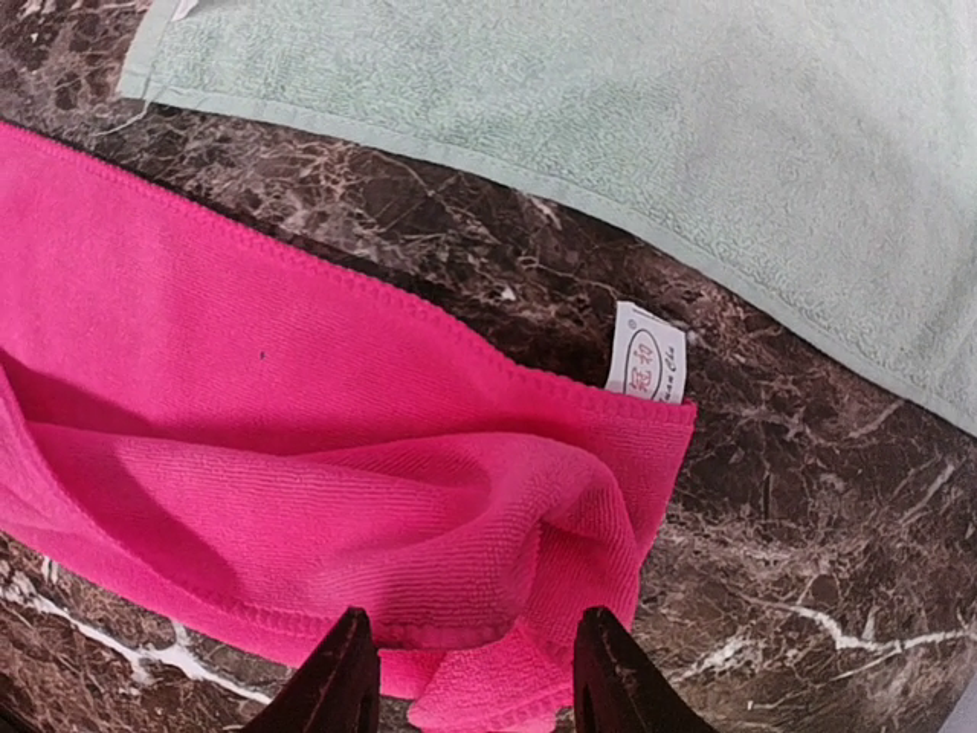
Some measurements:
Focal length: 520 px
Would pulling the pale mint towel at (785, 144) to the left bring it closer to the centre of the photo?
Yes
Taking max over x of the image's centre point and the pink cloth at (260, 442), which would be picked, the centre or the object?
The centre
